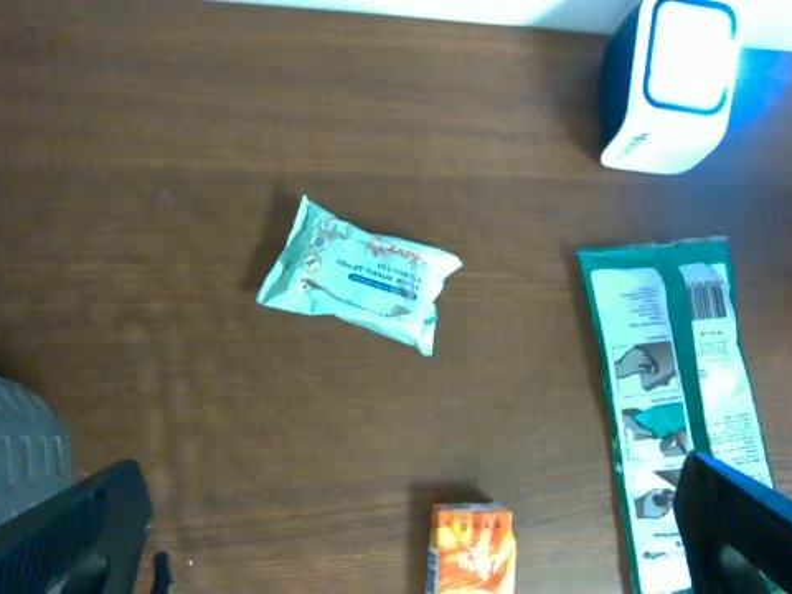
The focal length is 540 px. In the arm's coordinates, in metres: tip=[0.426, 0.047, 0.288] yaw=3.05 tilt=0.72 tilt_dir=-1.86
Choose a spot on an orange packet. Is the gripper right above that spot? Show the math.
Orange packet: pixel (471, 538)
Going straight down, the gripper lands at: (341, 443)
Error right in the picture ≈ 0.088 m
Error up in the picture ≈ -0.061 m
Picture right, in the arm's axes = (cos(yaw), sin(yaw)) = (cos(3.05), sin(3.05)) = (-0.996, 0.091)
Picture up, in the arm's axes = (-sin(yaw), cos(yaw)) = (-0.091, -0.996)
Move = error right * picture right + error up * picture up = 0.088 * (-0.996, 0.091) + (-0.061) * (-0.091, -0.996) = (-0.082, 0.069) m
Target = tip + move = (0.426, 0.047) + (-0.082, 0.069) = (0.344, 0.116) m
Length of the move = sqrt((-0.082)^2 + 0.069^2) = 0.107 m
Lined up (within 0.02 m)? 0.107 >= 0.02, so no
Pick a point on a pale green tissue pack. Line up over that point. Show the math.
Pale green tissue pack: pixel (353, 274)
Going straight down, the gripper lands at: (341, 443)
Error right in the picture ≈ 0.002 m
Error up in the picture ≈ 0.114 m
Picture right, in the arm's axes = (cos(yaw), sin(yaw)) = (cos(3.05), sin(3.05)) = (-0.996, 0.091)
Picture up, in the arm's axes = (-sin(yaw), cos(yaw)) = (-0.091, -0.996)
Move = error right * picture right + error up * picture up = 0.002 * (-0.996, 0.091) + 0.114 * (-0.091, -0.996) = (-0.012, -0.113) m
Target = tip + move = (0.426, 0.047) + (-0.012, -0.113) = (0.414, -0.066) m
Length of the move = sqrt((-0.012)^2 + (-0.113)^2) = 0.114 m
Lined up before moving (within 0.02 m)? 0.114 >= 0.02, so no
